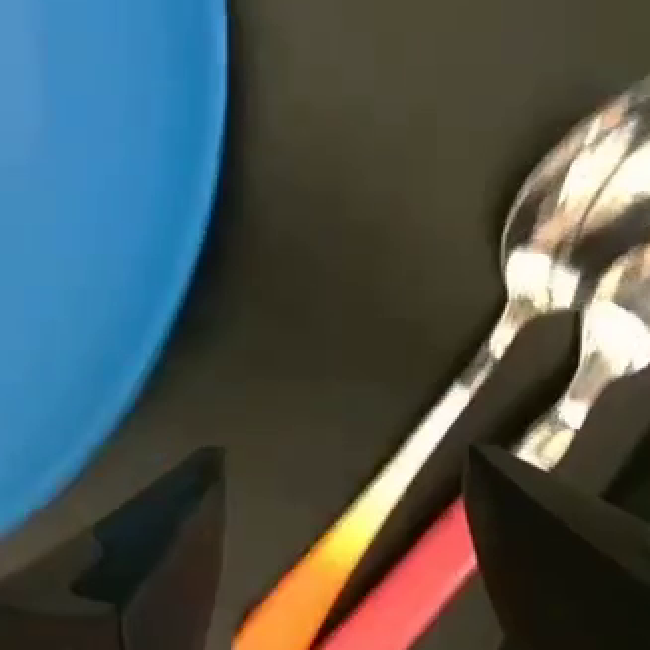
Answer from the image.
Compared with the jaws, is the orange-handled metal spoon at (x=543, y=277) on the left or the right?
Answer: right
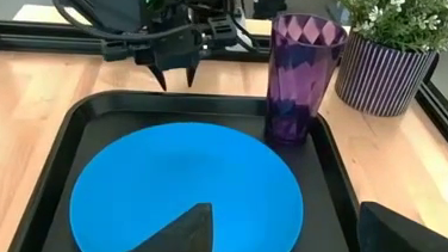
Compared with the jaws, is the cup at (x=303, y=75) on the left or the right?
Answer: right
